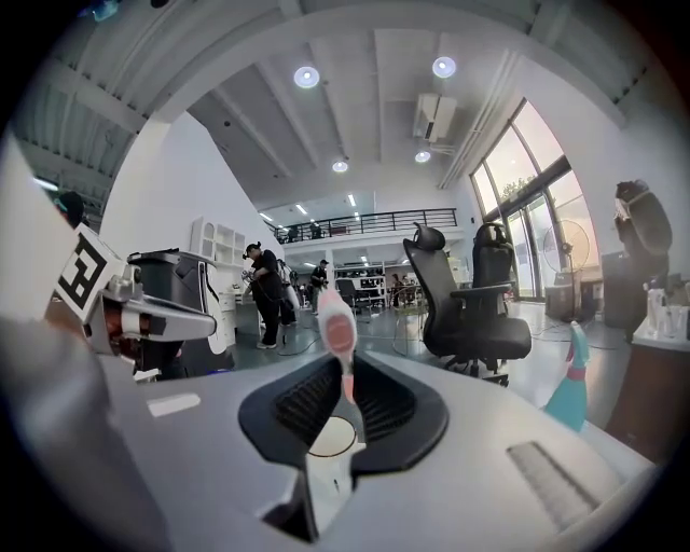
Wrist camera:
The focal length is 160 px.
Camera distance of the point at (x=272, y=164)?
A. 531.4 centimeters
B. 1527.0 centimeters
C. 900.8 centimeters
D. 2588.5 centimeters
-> A. 531.4 centimeters
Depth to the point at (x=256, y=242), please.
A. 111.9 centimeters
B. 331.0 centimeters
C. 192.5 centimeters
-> B. 331.0 centimeters
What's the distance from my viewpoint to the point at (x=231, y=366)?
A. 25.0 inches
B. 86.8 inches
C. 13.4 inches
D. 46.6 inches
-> D. 46.6 inches
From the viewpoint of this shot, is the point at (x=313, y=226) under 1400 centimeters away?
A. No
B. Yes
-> B. Yes
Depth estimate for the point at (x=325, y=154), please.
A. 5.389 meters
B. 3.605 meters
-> A. 5.389 meters
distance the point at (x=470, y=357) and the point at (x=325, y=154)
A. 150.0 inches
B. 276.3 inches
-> B. 276.3 inches
